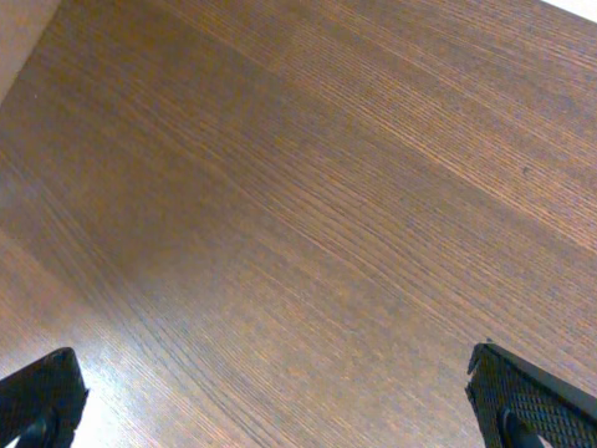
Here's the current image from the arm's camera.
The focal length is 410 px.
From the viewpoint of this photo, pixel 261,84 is 368mm away.
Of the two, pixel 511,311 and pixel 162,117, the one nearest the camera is pixel 511,311.
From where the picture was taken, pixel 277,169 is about 355mm away.
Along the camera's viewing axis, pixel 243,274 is 350mm out.
